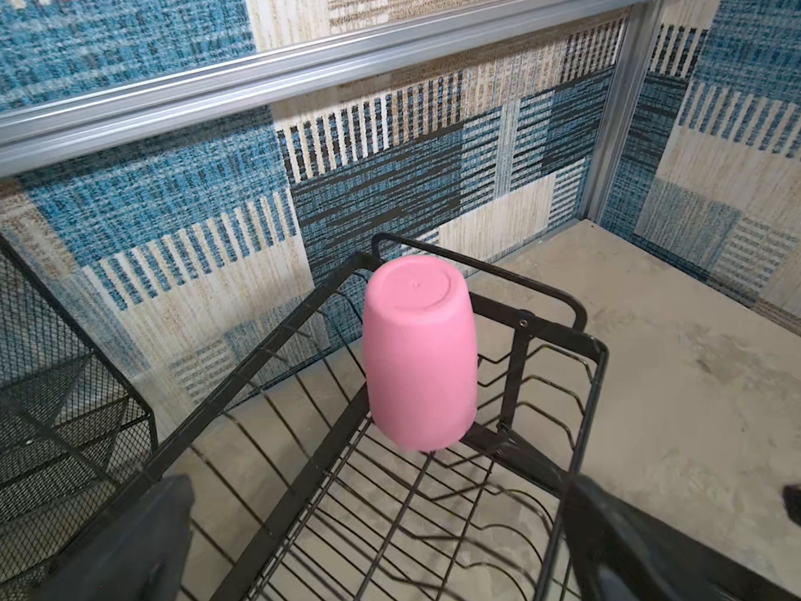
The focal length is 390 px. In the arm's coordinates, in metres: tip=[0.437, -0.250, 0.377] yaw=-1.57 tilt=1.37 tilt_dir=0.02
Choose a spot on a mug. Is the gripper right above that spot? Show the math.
Mug: pixel (418, 320)
Spot straight below the gripper: below the picture
Gap right in the picture ≈ 0.015 m
Gap up in the picture ≈ 0.104 m
Picture right, in the arm's axes = (cos(yaw), sin(yaw)) = (cos(-1.57), sin(-1.57)) = (0.001, -1.000)
Picture up, in the arm's axes = (-sin(yaw), cos(yaw)) = (1.000, 0.001)
Move = gap right × picture right + gap up × picture up = 0.015 × (0.001, -1.000) + 0.104 × (1.000, 0.001) = (0.104, -0.015) m
Target = tip + move = (0.437, -0.250) + (0.104, -0.015) = (0.541, -0.265) m
Distance to move = √(0.104² + (-0.015)²) = 0.105 m
Lined up (within 0.02 m)? 0.105 ≥ 0.02, so no
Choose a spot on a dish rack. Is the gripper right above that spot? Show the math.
Dish rack: pixel (352, 535)
Spot straight below the gripper: below the picture
Gap right in the picture ≈ -0.061 m
Gap up in the picture ≈ 0.114 m
Picture right, in the arm's axes = (cos(yaw), sin(yaw)) = (cos(-1.57), sin(-1.57)) = (0.001, -1.000)
Picture up, in the arm's axes = (-sin(yaw), cos(yaw)) = (1.000, 0.001)
Move = gap right × picture right + gap up × picture up = -0.061 × (0.001, -1.000) + 0.114 × (1.000, 0.001) = (0.114, 0.061) m
Target = tip + move = (0.437, -0.250) + (0.114, 0.061) = (0.551, -0.189) m
Distance to move = √(0.114² + 0.061²) = 0.129 m
Lined up (within 0.02 m)? 0.129 ≥ 0.02, so no
